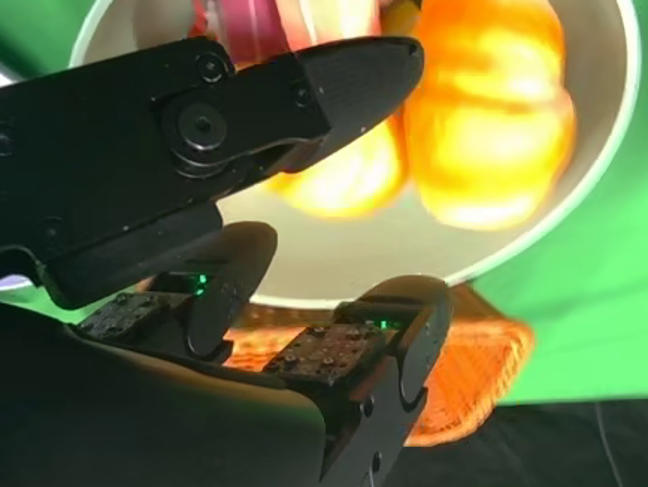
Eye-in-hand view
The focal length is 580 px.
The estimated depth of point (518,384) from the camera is 61.8 centimeters.
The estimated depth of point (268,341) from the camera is 32.1 centimeters.
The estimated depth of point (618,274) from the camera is 46.1 centimeters.
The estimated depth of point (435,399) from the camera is 49.0 centimeters.
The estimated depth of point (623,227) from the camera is 41.6 centimeters.
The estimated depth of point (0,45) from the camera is 26.8 centimeters.
